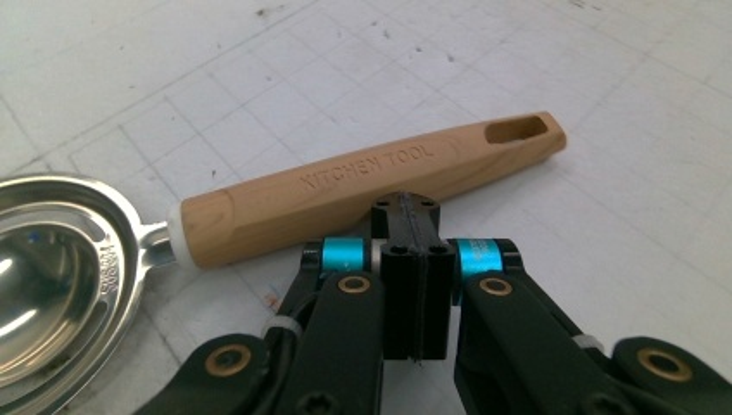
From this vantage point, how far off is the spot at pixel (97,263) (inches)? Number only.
4.4

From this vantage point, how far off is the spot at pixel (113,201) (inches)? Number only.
4.7

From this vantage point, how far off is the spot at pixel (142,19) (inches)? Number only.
6.7

